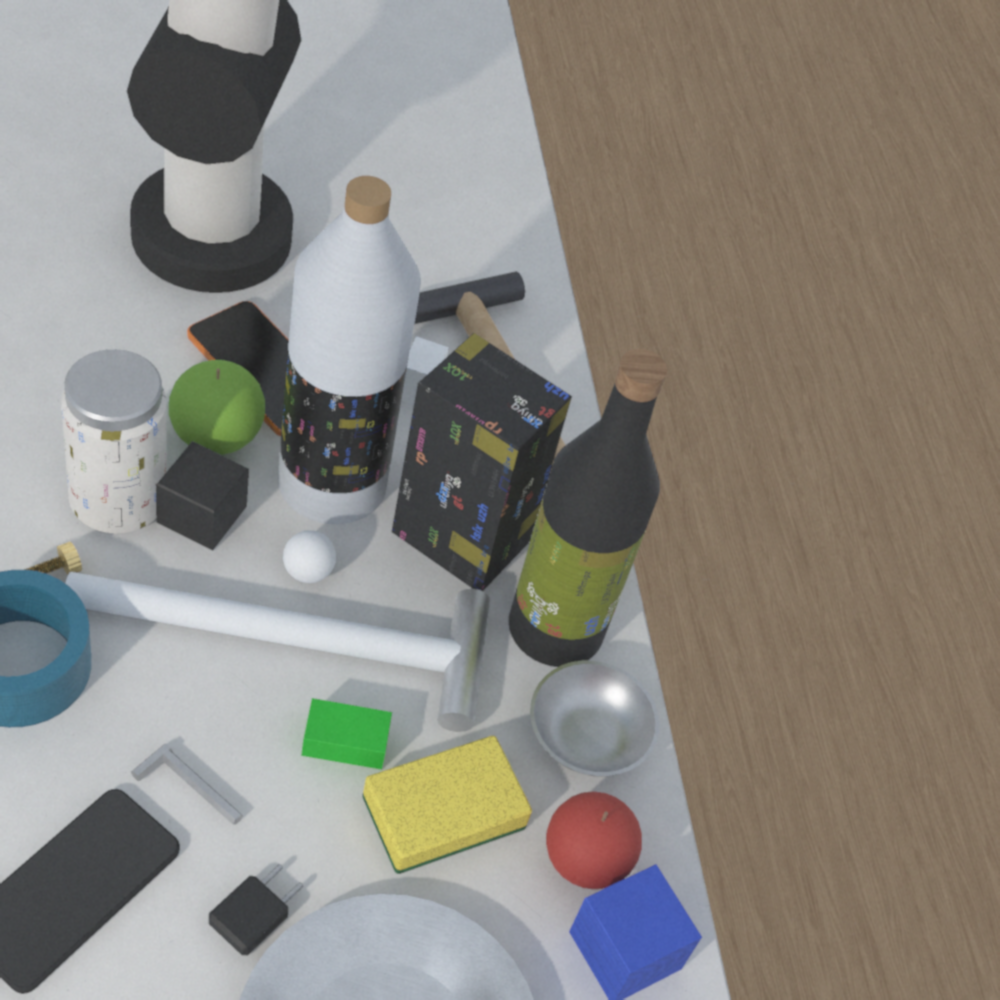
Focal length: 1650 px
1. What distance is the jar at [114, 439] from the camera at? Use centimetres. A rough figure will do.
117 cm
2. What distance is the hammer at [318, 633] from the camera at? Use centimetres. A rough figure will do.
121 cm
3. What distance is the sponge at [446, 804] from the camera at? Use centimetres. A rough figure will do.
114 cm
